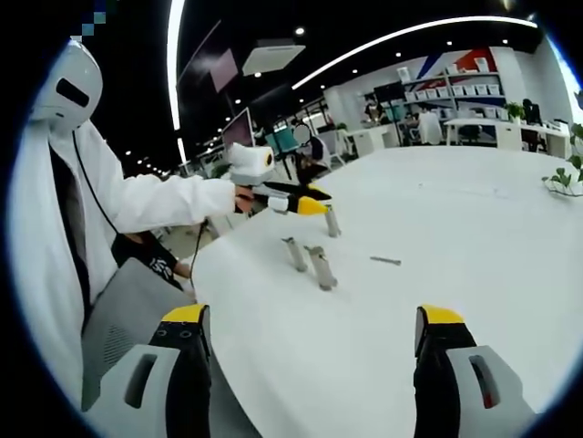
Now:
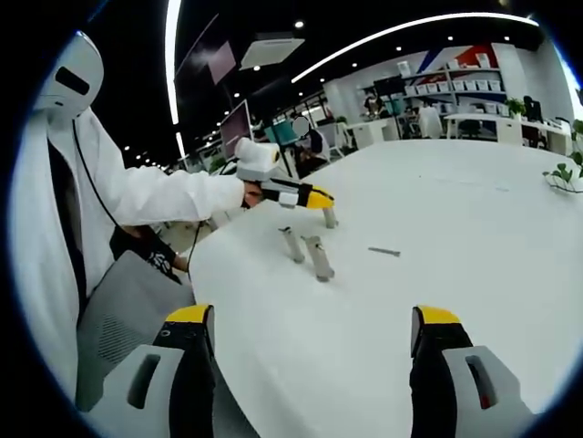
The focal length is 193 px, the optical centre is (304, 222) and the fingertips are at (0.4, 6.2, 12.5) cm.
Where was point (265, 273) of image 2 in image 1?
[267, 281]
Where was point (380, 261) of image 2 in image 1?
[382, 270]
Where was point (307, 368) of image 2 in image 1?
[308, 375]
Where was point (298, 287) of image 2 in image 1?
[300, 296]
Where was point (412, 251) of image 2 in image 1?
[412, 259]
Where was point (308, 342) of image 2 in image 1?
[310, 350]
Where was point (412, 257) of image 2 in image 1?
[412, 265]
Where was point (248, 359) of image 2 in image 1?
[249, 366]
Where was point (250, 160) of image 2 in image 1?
[242, 164]
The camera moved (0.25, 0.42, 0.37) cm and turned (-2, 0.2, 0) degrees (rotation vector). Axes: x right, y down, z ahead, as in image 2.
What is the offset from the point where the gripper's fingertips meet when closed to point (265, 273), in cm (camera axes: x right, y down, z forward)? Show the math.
In image 1: (267, 281)
Lens distortion: small
Corrected for the turn = (267, 281) rotated by (2, -0.2, 0) degrees = (267, 274)
Shift in x = 267 - 265 = 2 px, too small to triangulate
Depth by eye ≈ 32.3 cm
Right of the camera ≈ -6.8 cm
Down from the camera ≈ 8.8 cm
From the fingertips = (right, down, depth) - fingertips = (-6.8, 8.8, 32.3) - (0.4, 6.2, 12.5) = (-7.2, 2.6, 19.8) cm
Between the fingers? no
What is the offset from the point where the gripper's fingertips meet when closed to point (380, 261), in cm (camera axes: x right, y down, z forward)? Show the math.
In image 1: (382, 270)
Lens distortion: small
Corrected for the turn = (382, 270) rotated by (2, -0.2, 0) degrees = (381, 263)
Shift in y = 263 - 261 = 2 px, too small to triangulate
Depth by eye ≈ 25.6 cm
Right of the camera ≈ 10.9 cm
Down from the camera ≈ 5.5 cm
From the fingertips = (right, down, depth) - fingertips = (10.9, 5.5, 25.6) - (0.4, 6.2, 12.5) = (10.5, -0.7, 13.1) cm
Between the fingers? no
